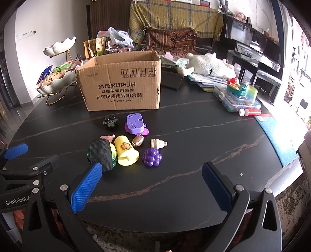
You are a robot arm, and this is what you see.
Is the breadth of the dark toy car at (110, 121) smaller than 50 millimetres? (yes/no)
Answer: yes
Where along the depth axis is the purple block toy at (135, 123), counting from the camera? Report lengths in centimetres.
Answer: 28.3 centimetres
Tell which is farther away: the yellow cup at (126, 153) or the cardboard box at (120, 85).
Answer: the cardboard box
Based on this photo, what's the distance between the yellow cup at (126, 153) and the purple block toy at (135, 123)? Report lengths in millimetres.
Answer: 92 millimetres
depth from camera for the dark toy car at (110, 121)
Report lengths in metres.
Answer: 0.297 metres
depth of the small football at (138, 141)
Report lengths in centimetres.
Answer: 25.8 centimetres
